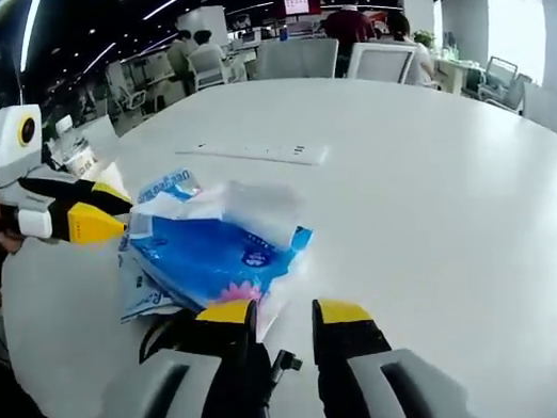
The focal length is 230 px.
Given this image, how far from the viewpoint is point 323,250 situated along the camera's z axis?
0.21 metres

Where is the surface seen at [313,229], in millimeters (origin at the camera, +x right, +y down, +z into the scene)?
(36, 22, 230)

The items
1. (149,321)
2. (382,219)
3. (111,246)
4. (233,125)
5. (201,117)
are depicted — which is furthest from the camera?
(201,117)

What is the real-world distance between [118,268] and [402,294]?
0.31 meters

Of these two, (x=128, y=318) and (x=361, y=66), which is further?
(x=361, y=66)

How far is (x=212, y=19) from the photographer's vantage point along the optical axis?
3178 millimetres

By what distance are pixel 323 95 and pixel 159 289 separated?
0.61m

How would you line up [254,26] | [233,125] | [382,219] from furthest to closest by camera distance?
[254,26] → [233,125] → [382,219]

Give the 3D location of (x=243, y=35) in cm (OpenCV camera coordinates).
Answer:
(-61.6, -301.8, 305.5)

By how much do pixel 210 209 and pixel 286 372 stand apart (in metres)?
0.13

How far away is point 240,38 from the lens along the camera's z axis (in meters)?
3.11

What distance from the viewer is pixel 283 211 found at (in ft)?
0.51

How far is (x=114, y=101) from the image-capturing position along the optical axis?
135.87 inches

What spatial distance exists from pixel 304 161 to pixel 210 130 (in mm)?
273

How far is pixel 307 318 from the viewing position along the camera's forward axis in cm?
16.4

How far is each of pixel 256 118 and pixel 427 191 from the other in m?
0.39

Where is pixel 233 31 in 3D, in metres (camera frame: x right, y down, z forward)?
(-0.824, -3.163, 3.054)

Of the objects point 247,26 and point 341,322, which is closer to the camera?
point 341,322

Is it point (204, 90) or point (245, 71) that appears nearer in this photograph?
point (204, 90)

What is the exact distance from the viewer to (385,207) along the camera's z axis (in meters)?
0.24

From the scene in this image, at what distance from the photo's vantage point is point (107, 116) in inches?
62.55

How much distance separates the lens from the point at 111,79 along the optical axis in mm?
3339

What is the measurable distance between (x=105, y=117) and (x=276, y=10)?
277.8 centimetres
